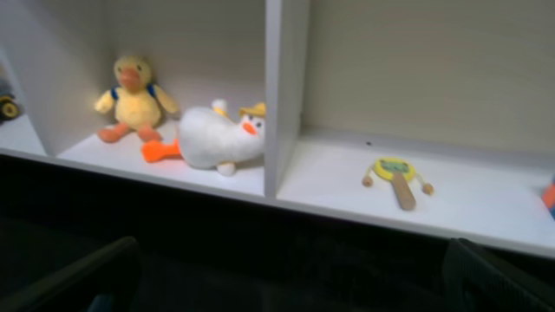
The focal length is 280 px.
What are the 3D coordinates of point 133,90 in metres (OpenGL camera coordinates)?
(-0.212, 0.102, -0.421)

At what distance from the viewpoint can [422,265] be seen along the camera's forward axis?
355 mm

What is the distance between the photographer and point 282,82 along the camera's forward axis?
0.272 metres

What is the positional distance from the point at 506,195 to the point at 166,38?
508mm

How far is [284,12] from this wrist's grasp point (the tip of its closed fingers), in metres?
0.210

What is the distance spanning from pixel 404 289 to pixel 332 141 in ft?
0.727

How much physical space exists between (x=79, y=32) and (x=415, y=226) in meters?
0.502

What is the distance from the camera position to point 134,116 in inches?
16.68

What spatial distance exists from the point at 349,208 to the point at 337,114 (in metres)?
0.201

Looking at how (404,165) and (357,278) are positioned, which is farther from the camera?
(404,165)

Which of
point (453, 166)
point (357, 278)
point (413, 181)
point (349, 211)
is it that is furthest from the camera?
point (453, 166)

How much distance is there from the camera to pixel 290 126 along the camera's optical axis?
1.161 feet

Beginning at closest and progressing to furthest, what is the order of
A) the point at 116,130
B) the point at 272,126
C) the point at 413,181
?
the point at 272,126, the point at 413,181, the point at 116,130

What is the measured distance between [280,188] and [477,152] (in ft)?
1.057

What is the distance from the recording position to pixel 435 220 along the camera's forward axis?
11.86 inches

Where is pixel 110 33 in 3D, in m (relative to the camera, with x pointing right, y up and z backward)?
(-0.261, 0.198, -0.444)

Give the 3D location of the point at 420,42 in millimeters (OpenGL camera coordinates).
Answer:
(199, 160, -389)

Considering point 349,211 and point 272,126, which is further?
point 349,211

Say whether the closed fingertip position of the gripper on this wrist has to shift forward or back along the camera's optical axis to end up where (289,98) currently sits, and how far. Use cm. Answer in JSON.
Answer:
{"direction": "forward", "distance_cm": 22.3}

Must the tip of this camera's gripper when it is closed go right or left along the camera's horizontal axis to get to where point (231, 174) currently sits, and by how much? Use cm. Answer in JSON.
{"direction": "left", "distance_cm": 5.6}

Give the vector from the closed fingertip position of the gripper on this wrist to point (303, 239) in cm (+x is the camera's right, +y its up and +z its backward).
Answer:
(3.6, -8.0, -28.7)

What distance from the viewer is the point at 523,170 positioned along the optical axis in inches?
15.55

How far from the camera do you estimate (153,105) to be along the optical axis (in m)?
0.442

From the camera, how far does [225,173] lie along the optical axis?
1.161 feet

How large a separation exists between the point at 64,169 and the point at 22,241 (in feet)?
0.563

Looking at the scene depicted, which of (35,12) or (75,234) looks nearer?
(35,12)

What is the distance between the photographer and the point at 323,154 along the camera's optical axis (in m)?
0.409
